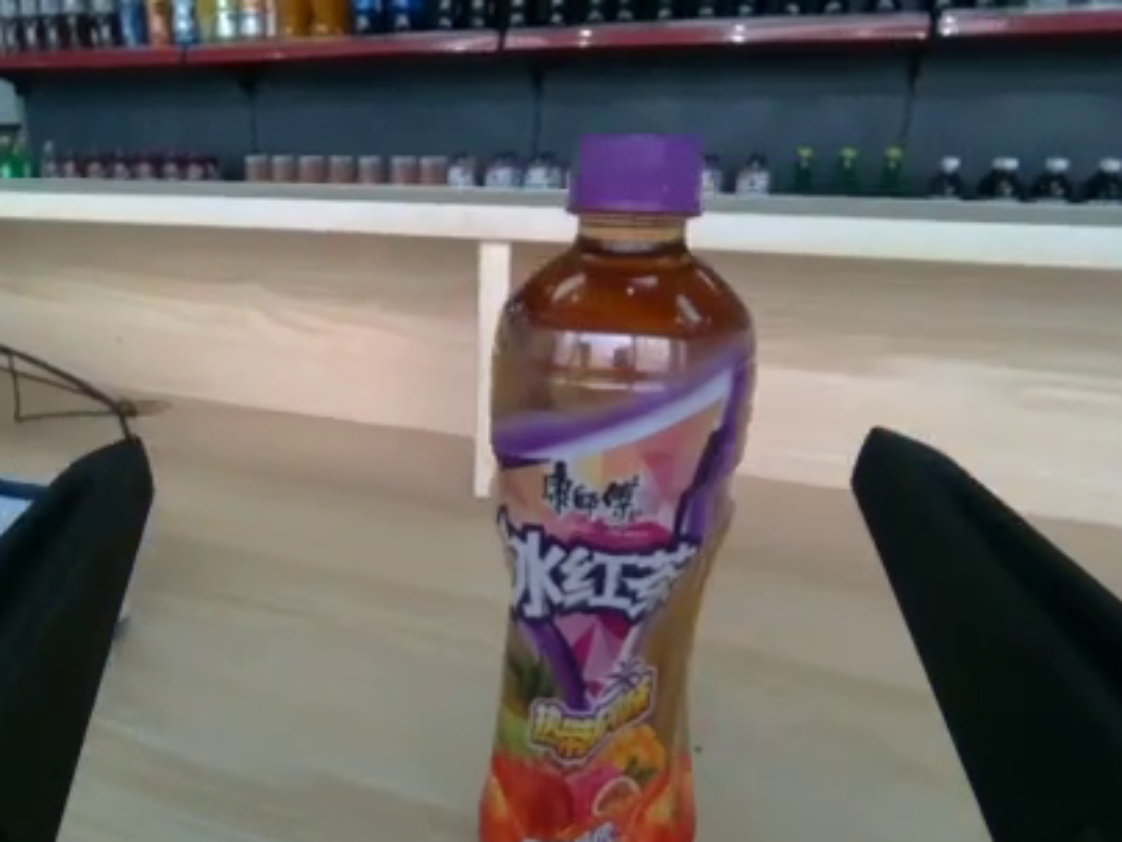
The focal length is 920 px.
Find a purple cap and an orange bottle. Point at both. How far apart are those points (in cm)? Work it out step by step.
Purple cap: pixel (634, 168), depth: about 19.6 cm
Orange bottle: pixel (623, 362), depth: about 19.8 cm
Gap across the image: about 4.1 cm
Depth gap = 19.8 - 19.6 = 0.2 cm
Total distance = sqrt(gap across the image^2 + depth gap^2) = sqrt(4.1^2 + 0.2^2) = 4.1 cm
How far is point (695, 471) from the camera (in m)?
0.209
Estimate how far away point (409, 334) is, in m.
0.681
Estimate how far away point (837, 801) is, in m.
0.327
